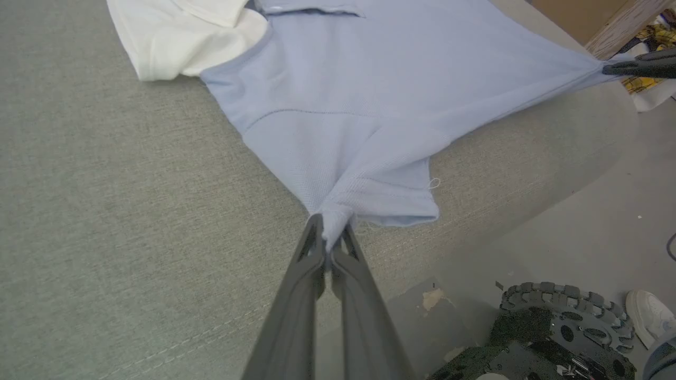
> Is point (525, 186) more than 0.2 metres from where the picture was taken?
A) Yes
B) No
A
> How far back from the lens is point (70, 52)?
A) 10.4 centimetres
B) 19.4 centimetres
B
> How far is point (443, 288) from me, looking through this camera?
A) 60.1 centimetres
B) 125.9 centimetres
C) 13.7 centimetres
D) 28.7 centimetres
A
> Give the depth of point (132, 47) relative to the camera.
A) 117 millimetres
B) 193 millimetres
B
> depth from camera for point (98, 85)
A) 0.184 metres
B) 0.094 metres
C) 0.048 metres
A
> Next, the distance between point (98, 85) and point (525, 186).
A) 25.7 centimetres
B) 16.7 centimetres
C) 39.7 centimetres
C
